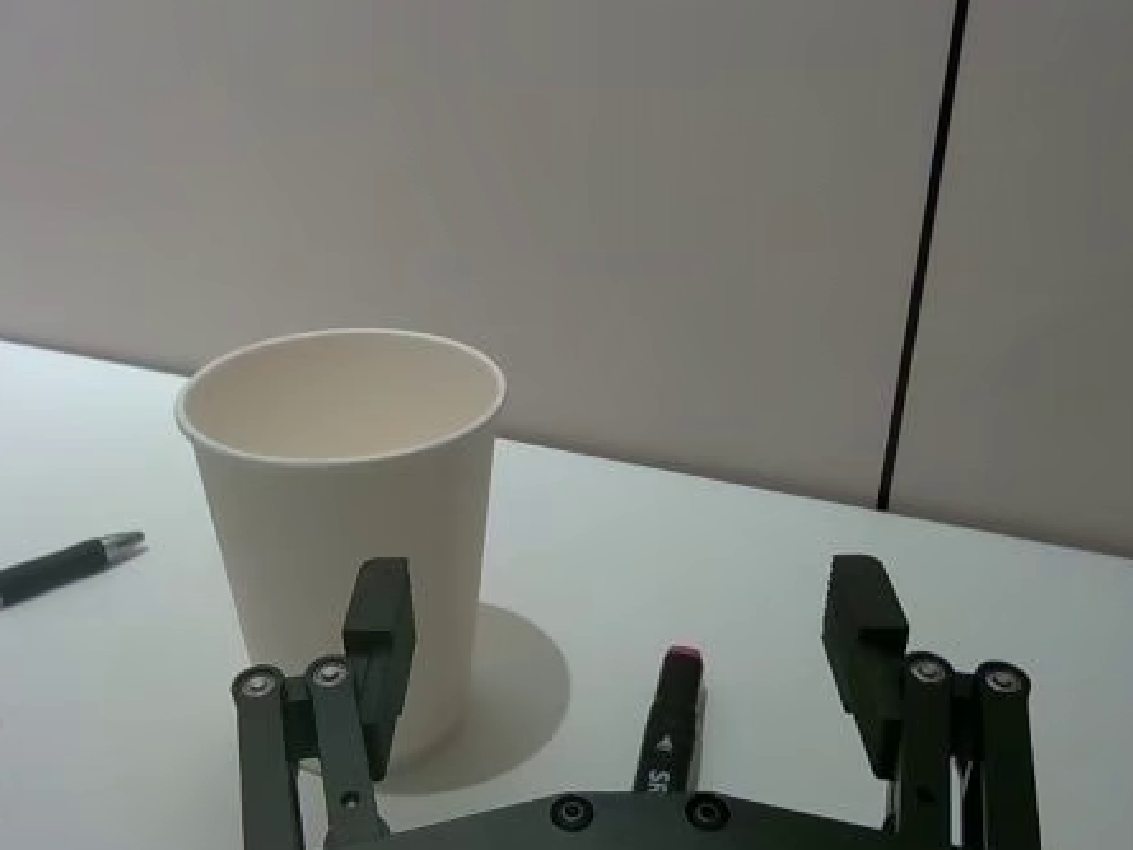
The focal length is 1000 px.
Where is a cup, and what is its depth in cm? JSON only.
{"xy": [344, 438], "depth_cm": 31.8}
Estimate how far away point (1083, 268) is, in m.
0.37
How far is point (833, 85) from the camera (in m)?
0.38
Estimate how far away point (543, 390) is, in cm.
48.7
